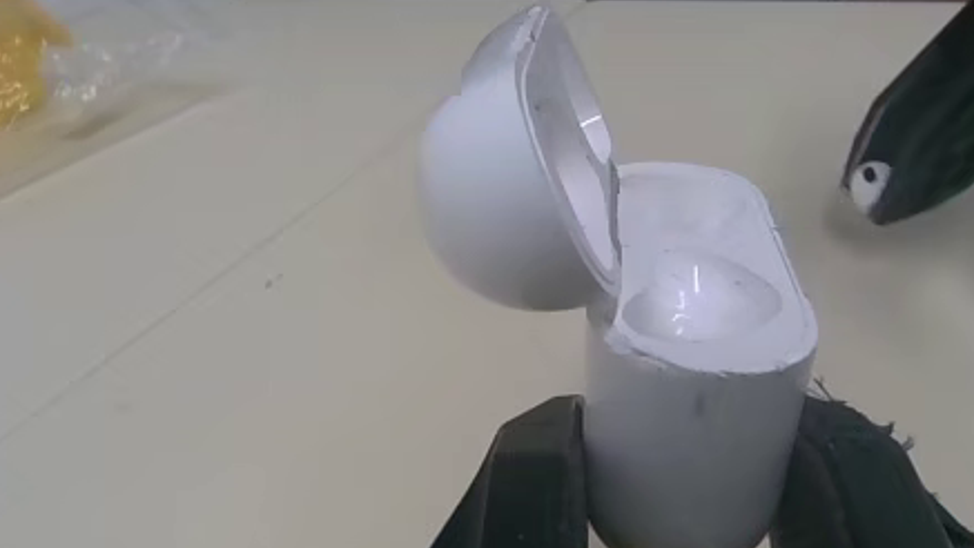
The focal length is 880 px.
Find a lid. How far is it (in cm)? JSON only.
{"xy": [518, 183], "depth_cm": 7.0}
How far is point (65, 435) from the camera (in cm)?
24.4
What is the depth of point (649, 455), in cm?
7.8
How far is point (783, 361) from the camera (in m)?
0.074
